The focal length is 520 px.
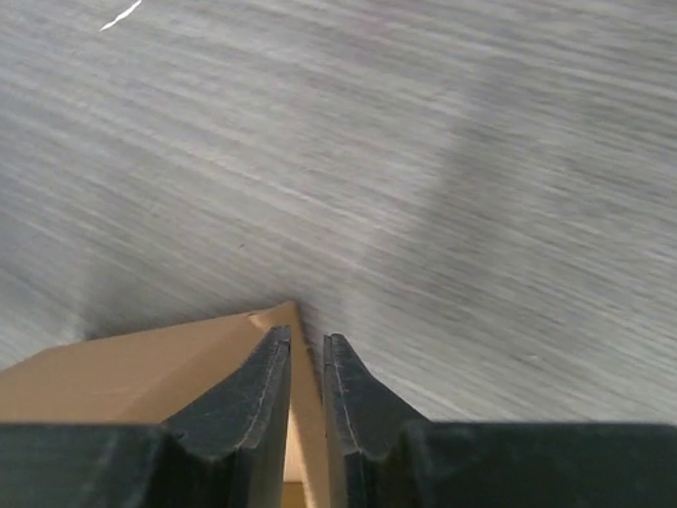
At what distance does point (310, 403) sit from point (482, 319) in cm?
7.5

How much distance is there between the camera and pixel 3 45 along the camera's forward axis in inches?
9.82

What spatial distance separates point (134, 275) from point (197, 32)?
112mm

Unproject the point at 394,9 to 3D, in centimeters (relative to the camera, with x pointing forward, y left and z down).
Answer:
(17.7, -1.9, -8.2)

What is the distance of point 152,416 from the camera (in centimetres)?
13.5

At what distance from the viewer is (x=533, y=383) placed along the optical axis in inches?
6.98

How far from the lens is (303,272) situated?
204 mm

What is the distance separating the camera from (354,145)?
189mm

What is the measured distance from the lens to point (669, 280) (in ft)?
0.518

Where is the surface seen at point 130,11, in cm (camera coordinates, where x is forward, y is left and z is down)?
(21.8, 8.9, -10.3)

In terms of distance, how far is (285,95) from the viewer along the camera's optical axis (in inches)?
7.74

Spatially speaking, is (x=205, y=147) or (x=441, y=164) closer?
(x=441, y=164)

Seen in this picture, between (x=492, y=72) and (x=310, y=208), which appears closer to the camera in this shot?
(x=492, y=72)

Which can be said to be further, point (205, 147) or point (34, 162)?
point (34, 162)

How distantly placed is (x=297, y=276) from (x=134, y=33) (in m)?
0.126

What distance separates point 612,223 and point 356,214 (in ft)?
0.275

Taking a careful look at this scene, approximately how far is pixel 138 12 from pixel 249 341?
0.485 feet

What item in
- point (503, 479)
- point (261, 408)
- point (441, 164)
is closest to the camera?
point (503, 479)

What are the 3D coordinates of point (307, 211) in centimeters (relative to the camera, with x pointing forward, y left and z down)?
(20.0, 1.2, -1.6)

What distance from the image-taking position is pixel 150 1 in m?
0.213

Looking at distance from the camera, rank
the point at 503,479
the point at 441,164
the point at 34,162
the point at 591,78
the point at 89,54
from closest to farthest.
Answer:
the point at 503,479 → the point at 591,78 → the point at 441,164 → the point at 89,54 → the point at 34,162

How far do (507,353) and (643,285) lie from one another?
1.85 inches

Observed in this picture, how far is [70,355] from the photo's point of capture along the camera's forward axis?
21.6cm
